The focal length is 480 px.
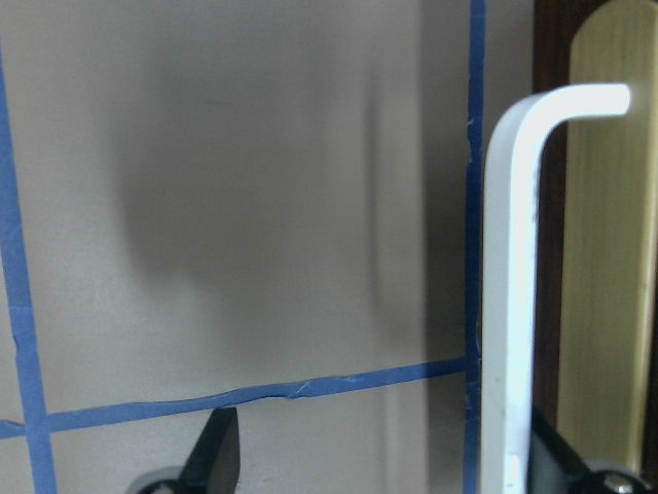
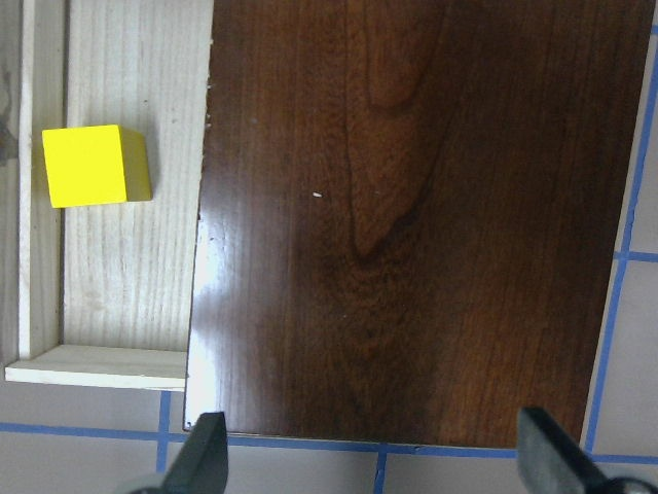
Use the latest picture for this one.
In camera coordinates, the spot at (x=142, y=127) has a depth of 346 mm.
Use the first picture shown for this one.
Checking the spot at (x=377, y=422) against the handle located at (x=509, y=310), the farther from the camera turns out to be the spot at (x=377, y=422).
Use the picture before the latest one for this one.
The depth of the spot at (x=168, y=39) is 227 mm.
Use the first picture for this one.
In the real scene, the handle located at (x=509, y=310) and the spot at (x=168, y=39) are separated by 197 mm, point to point.
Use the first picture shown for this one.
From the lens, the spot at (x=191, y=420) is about 256 mm away.
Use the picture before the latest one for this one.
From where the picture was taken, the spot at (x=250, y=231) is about 250 mm away.
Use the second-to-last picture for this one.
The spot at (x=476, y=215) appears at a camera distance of 286 mm.
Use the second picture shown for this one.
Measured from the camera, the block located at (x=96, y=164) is 302 mm away.
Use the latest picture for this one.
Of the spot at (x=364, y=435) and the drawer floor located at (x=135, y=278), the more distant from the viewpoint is the drawer floor located at (x=135, y=278).
